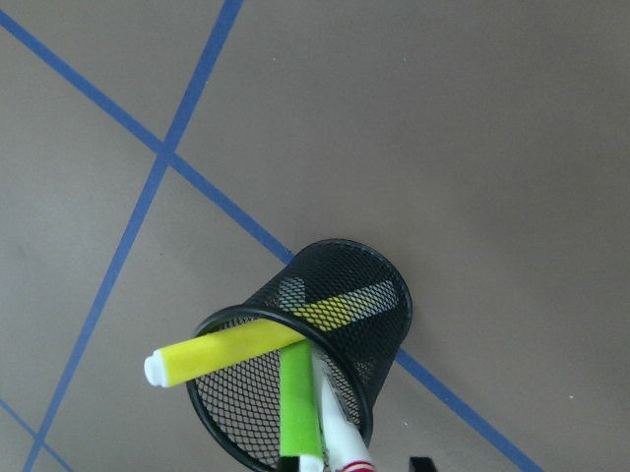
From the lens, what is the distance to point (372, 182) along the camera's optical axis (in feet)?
0.806

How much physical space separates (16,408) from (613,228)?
58.1 centimetres

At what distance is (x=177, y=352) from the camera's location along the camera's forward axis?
185mm

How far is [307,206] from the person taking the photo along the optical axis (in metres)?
0.267

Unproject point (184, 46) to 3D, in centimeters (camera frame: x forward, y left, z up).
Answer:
(26.5, 7.6, 11.0)

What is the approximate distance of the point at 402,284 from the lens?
0.256 m

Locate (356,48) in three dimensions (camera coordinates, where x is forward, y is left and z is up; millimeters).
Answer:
(226, -21, 93)

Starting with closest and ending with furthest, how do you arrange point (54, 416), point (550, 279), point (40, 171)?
1. point (550, 279)
2. point (40, 171)
3. point (54, 416)

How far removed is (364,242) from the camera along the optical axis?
26.0cm

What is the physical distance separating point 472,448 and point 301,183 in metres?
0.191

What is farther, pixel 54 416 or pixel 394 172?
pixel 54 416

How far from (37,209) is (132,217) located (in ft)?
0.334

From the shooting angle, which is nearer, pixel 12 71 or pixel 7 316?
pixel 12 71

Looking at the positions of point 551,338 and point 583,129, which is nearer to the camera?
point 583,129

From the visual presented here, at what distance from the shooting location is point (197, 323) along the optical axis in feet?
1.103

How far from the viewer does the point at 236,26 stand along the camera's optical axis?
0.812 ft

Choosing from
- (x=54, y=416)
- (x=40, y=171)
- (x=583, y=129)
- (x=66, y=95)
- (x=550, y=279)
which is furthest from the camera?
(x=54, y=416)

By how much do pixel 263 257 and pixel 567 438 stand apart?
0.664 ft

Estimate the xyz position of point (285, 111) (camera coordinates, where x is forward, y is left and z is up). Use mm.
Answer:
(253, 16, 68)

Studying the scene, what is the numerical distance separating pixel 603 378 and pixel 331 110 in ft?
0.645

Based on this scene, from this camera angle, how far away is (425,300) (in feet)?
0.840

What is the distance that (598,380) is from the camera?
9.11 inches

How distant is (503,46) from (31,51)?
305 millimetres
